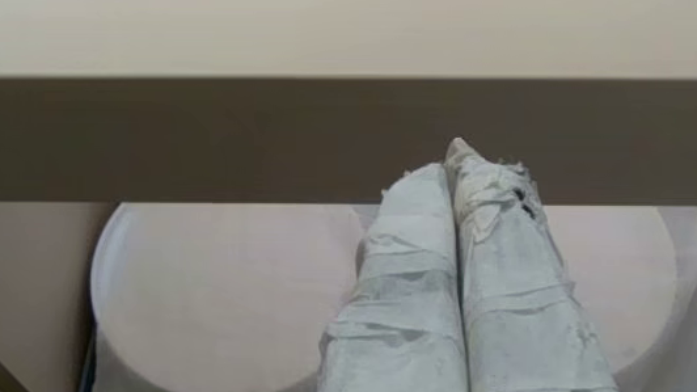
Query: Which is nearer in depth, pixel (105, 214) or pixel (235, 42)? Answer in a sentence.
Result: I'd say pixel (235, 42).
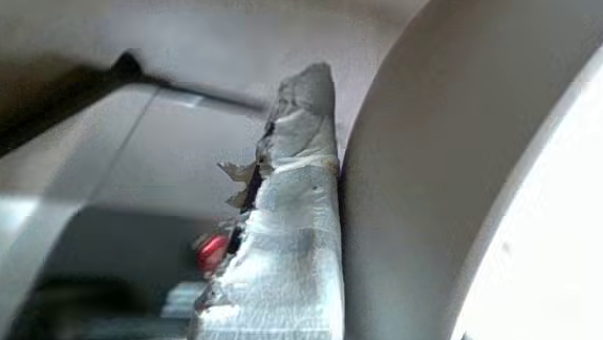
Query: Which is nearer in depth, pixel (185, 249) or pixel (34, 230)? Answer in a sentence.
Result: I'd say pixel (34, 230).
